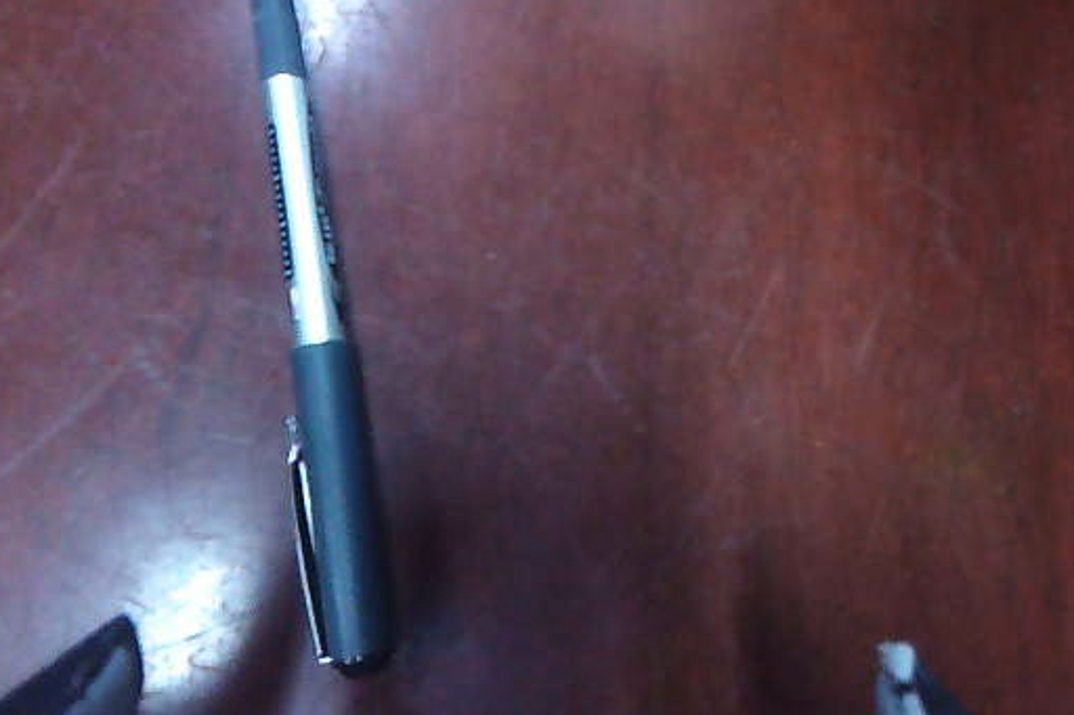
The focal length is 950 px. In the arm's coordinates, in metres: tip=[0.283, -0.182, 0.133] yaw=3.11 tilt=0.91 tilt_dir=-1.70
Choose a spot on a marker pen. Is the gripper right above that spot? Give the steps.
Marker pen: at (317, 344)
Spot straight below the gripper: (481, 672)
Gap right in the image ~ -0.036 m
Gap up in the image ~ 0.056 m
Image right, in the arm's axes = (cos(yaw), sin(yaw)) = (cos(3.11), sin(3.11)) = (-1.000, 0.032)
Image up, in the arm's axes = (-sin(yaw), cos(yaw)) = (-0.032, -1.000)
Move = gap right * image right + gap up * image up = -0.036 * (-1.000, 0.032) + 0.056 * (-0.032, -1.000) = (0.034, -0.057) m
Goal = tip + move = (0.283, -0.182) + (0.034, -0.057) = (0.317, -0.239) m
Distance to move = sqrt(0.034**2 + (-0.057)**2) = 0.066 m
Lined up (within 0.02 m)? 0.066 >= 0.02, so no
